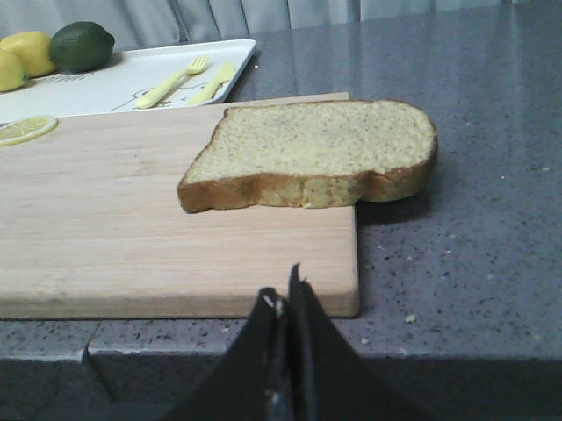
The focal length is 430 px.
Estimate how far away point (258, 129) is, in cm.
29.7
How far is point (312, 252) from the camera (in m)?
0.204
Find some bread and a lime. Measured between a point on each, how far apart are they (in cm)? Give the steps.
Bread: pixel (322, 153), depth ≈ 25.1 cm
Lime: pixel (81, 47), depth ≈ 59.3 cm
Difference in the image plane ≈ 34.5 cm
Depth difference = 59.3 - 25.1 = 34.2 cm
Distance = √(difference in the image plane² + depth difference²) = √(34.5² + 34.2²) = 48.6 cm
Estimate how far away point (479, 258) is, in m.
0.209
